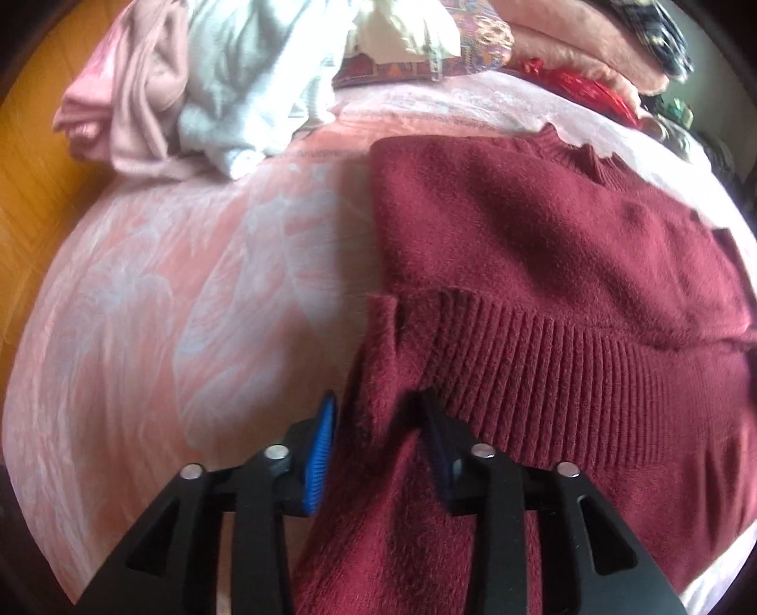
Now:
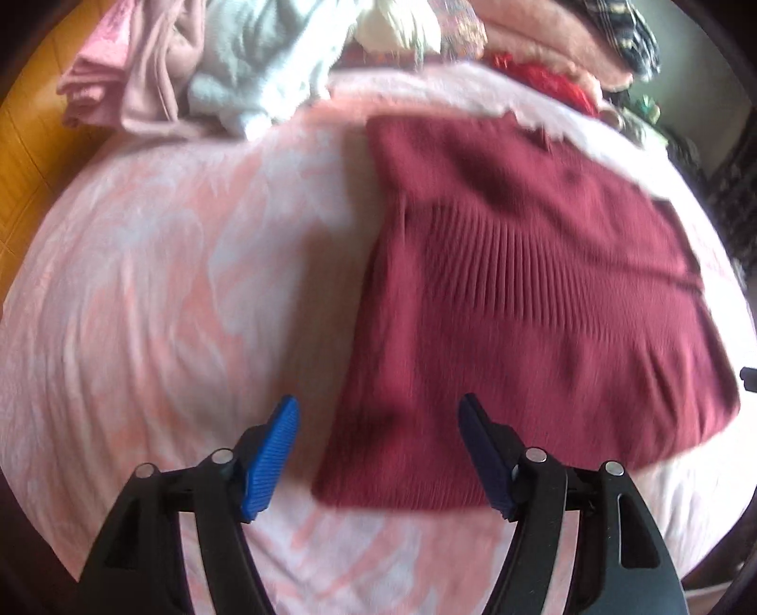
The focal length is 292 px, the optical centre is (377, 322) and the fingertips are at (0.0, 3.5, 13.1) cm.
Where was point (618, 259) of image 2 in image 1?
[690, 333]
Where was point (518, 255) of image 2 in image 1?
[564, 360]
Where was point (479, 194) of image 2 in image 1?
[514, 259]
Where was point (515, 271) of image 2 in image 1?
[558, 387]
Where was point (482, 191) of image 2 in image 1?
[519, 253]
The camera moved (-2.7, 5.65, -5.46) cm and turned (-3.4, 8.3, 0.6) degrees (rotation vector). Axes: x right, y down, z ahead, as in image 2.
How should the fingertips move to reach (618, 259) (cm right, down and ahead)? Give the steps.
Match in image 1: (690, 333)
Lens distortion: too large to triangulate
Depth by eye ≈ 19.6 cm
Right of the camera ≈ 22.2 cm
Down from the camera ≈ -5.8 cm
Offset = (right, down, depth) - fingertips = (22.2, -5.8, 19.6) - (0.0, 3.5, 13.1) = (22.2, -9.3, 6.5) cm
Between the fingers? no
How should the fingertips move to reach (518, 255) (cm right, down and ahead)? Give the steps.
Match in image 1: (564, 360)
Lens distortion: too large to triangulate
Depth by eye ≈ 18.5 cm
Right of the camera ≈ 9.9 cm
Down from the camera ≈ -4.7 cm
Offset = (right, down, depth) - fingertips = (9.9, -4.7, 18.5) - (0.0, 3.5, 13.1) = (9.9, -8.2, 5.4) cm
Between the fingers? no
